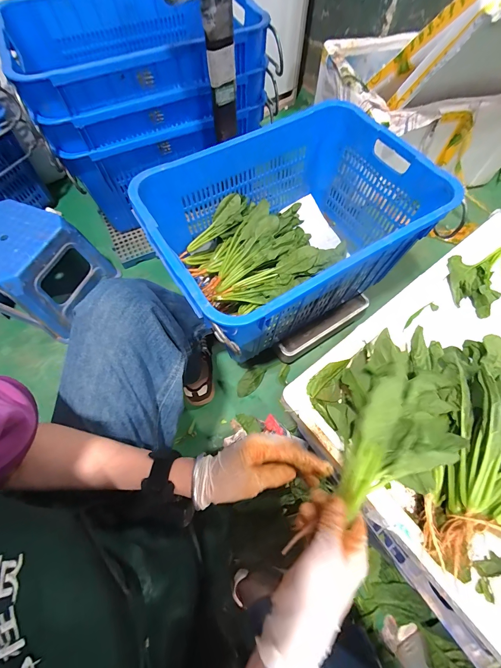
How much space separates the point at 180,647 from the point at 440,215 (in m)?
0.764

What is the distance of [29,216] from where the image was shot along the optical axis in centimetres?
76.0

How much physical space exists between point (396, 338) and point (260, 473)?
34.3 centimetres

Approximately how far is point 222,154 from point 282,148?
6.93 inches

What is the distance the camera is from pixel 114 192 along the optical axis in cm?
83.7

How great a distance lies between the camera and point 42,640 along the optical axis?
17.6 centimetres

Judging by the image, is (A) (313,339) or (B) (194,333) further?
(A) (313,339)

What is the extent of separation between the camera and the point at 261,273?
2.203 ft

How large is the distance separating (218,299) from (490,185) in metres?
1.257

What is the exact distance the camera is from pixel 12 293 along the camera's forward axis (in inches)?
27.36

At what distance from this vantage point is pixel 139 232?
3.294ft

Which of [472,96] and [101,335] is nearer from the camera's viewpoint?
[101,335]

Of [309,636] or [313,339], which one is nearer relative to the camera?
[309,636]

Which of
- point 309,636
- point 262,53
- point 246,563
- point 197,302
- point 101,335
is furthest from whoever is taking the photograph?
point 262,53

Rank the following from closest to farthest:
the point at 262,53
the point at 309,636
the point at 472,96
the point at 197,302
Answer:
1. the point at 309,636
2. the point at 197,302
3. the point at 262,53
4. the point at 472,96

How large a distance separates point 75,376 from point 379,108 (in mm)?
1004

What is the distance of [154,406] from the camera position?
421mm

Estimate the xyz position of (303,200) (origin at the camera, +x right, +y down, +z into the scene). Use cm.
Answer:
(16.7, -41.8, 90.8)

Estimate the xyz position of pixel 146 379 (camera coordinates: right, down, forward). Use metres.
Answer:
(-0.141, 0.062, 0.395)

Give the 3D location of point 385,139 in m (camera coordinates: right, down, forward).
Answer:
(0.320, -0.460, 0.687)

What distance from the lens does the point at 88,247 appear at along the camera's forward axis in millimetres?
838

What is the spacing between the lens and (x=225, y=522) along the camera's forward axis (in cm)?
49.9

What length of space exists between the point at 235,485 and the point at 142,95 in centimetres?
81.5
